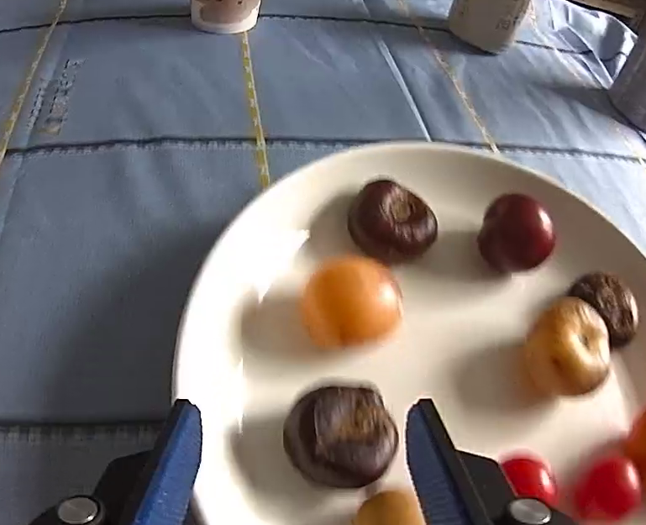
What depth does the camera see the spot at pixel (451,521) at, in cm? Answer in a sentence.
Along the camera's viewing axis, the spot at pixel (451,521) is 8.1cm out.
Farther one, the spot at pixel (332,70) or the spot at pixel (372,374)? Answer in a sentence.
When the spot at pixel (332,70) and the spot at pixel (372,374) are compared by camera distance, the farther is the spot at pixel (332,70).
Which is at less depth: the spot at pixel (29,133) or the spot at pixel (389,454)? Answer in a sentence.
In the comparison between the spot at pixel (29,133) and the spot at pixel (389,454), the closer to the camera is the spot at pixel (389,454).
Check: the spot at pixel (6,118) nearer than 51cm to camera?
yes
